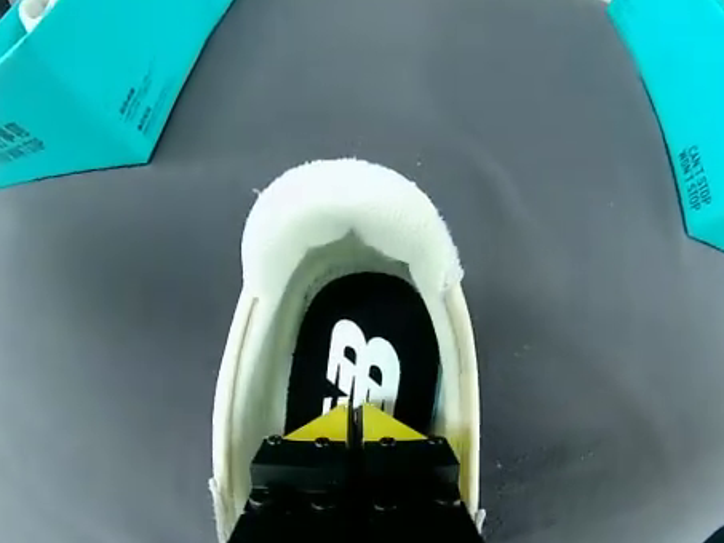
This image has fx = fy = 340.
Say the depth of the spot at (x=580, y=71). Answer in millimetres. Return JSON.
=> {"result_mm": 202}
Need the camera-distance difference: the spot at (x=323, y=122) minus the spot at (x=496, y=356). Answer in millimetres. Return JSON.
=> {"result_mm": 32}
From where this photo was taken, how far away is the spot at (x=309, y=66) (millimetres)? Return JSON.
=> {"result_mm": 206}
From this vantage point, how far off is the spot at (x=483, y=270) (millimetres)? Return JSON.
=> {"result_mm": 172}
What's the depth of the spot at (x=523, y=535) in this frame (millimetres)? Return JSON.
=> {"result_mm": 138}
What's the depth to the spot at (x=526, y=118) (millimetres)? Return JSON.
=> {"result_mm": 191}
